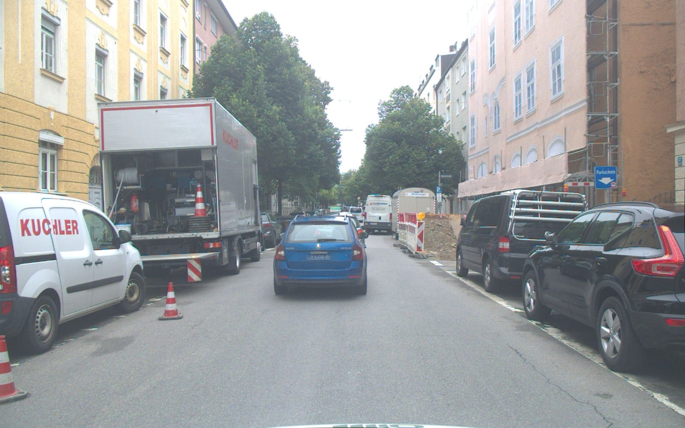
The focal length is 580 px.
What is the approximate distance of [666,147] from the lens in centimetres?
1995

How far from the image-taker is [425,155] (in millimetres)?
44812

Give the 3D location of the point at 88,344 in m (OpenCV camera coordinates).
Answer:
(-3.15, 1.54, 6.99)

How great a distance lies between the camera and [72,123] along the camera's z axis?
2031cm

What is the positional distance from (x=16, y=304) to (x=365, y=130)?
142 ft

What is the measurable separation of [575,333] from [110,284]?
6.34m

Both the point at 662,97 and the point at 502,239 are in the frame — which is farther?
the point at 662,97

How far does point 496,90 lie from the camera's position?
3199cm

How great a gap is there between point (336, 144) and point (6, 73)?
28.4 meters

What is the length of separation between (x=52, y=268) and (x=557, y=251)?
6257 mm

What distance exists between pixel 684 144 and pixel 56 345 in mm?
16588

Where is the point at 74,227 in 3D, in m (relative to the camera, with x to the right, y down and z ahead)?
(-3.51, 0.20, 7.37)

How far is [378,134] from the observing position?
46186mm

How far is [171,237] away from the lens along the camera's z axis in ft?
41.0

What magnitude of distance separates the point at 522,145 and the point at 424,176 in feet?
61.4

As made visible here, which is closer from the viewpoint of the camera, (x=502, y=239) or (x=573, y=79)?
(x=502, y=239)

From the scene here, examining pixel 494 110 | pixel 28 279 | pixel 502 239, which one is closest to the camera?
pixel 28 279

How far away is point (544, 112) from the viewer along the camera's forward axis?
2414cm

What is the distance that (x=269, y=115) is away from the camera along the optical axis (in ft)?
95.3

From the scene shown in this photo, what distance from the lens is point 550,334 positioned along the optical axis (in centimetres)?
741

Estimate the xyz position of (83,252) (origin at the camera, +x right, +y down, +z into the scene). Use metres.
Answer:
(-3.43, 0.52, 7.45)

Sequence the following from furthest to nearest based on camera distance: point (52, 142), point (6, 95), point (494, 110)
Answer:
point (494, 110)
point (52, 142)
point (6, 95)

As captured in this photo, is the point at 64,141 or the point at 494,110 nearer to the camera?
the point at 64,141
